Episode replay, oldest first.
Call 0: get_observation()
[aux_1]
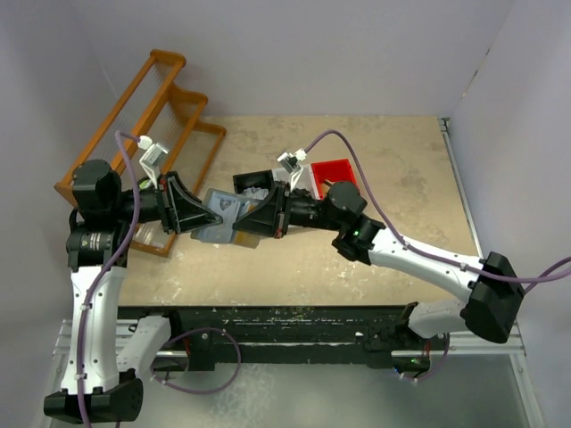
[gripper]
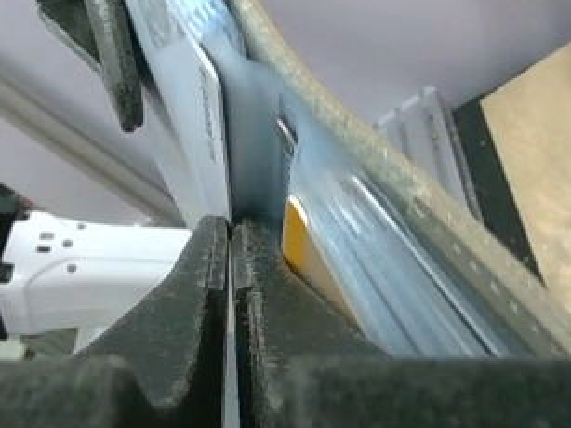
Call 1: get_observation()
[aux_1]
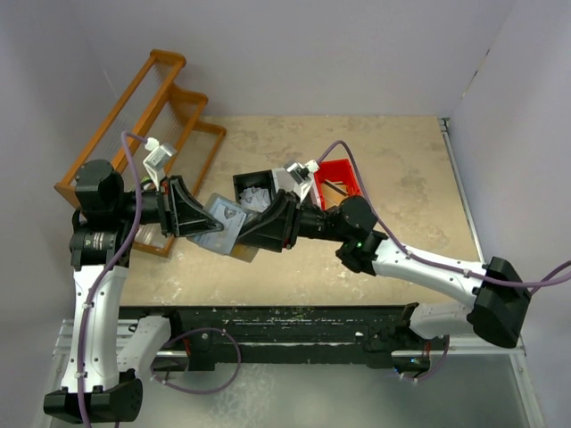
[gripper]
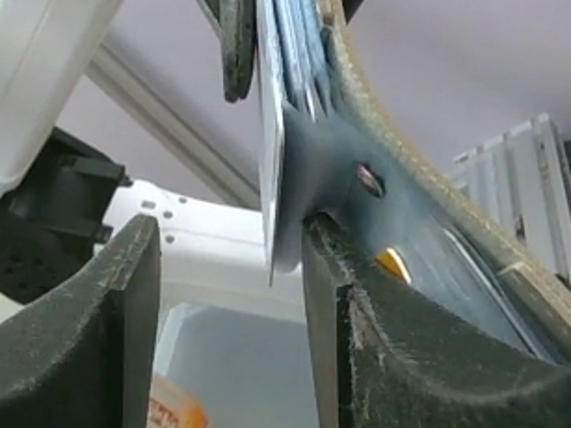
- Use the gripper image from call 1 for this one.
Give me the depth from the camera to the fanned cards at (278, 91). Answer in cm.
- 11.2 cm from the camera.
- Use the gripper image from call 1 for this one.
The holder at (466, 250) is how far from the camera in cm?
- Depth: 10.4 cm.
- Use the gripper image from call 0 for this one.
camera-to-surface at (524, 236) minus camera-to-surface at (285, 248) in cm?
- 45.8 cm farther.
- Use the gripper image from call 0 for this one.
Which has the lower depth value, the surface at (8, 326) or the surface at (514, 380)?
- The surface at (514, 380) is the nearer one.
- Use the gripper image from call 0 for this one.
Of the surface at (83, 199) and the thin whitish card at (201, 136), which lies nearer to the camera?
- Going with the thin whitish card at (201, 136).
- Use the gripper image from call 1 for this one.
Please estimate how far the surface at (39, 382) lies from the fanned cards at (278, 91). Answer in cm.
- 6.1 cm
